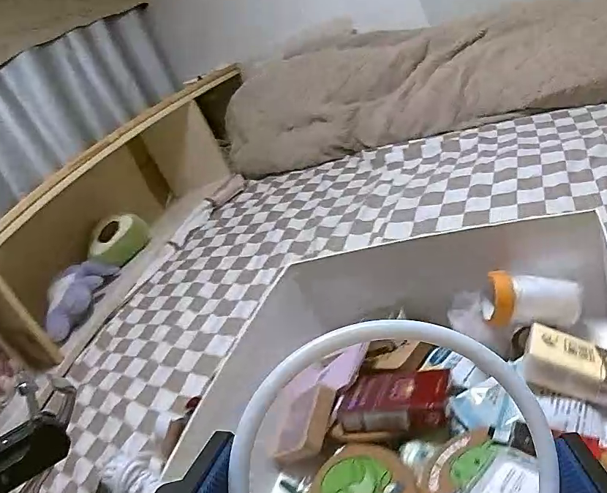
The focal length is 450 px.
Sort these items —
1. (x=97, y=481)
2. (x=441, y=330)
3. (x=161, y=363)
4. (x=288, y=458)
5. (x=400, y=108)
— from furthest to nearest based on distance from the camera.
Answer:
(x=400, y=108)
(x=161, y=363)
(x=97, y=481)
(x=288, y=458)
(x=441, y=330)

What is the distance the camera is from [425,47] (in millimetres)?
986

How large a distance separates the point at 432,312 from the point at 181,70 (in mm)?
1432

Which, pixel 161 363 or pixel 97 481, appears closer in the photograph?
pixel 97 481

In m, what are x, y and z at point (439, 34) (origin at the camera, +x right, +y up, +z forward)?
(0.299, 0.528, 0.982)

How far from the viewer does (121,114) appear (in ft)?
4.29

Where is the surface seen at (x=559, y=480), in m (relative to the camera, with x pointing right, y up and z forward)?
(0.060, -0.056, 0.085)

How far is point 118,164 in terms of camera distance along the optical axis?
1238 millimetres

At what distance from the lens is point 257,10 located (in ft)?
4.24

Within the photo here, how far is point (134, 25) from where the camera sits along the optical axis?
4.517 ft

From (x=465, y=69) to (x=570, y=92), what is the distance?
0.24 meters

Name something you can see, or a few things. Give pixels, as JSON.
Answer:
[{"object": "white ring", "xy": [530, 423]}]

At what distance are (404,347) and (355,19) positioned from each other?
109.8cm

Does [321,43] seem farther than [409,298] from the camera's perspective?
Yes

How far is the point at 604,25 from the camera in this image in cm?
70.8

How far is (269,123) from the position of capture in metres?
1.13

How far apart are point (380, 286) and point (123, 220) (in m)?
0.81

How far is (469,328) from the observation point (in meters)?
0.36
